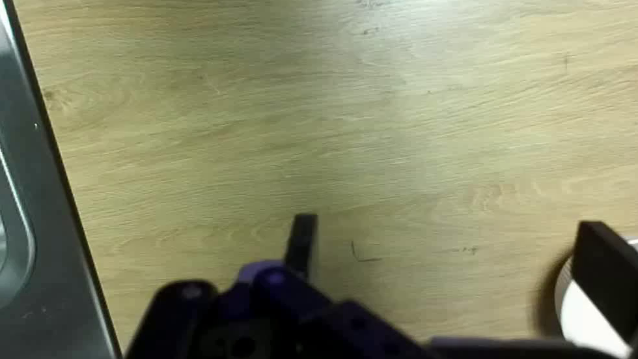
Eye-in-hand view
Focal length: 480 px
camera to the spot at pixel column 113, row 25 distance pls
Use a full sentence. Relative to the camera, the spot at pixel column 113, row 25 sits at a depth of 46.5 cm.
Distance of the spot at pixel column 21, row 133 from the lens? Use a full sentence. The camera is separated from the spot at pixel column 21, row 133 by 49.5 cm.
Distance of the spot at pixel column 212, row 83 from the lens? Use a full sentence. The spot at pixel column 212, row 83 lies at roughly 47.4 cm from the camera.
